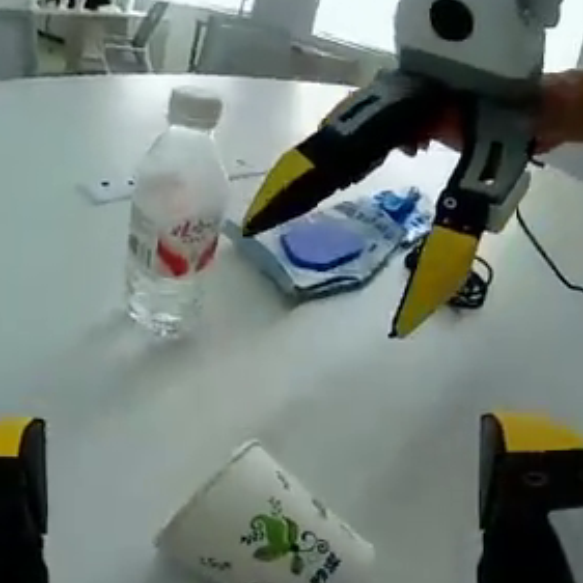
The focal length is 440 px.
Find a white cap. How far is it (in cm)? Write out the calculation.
Position in the image: (193, 108)
Edges: (171, 103), (220, 111)
Size in pixels = √((220 − 171)² + (111 − 103)²) = 50 px
Real size ≈ 2.9 cm
Distance from the camera = focal length × real size ÷ size in pixels = 440 × 2.9 ÷ 50 = 25.5 cm
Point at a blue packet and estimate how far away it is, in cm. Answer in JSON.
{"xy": [326, 254], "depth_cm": 45.5}
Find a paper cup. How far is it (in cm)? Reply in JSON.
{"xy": [254, 530], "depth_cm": 14.7}
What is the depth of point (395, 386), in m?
0.320
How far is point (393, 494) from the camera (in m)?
0.231
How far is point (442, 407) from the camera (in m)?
0.308
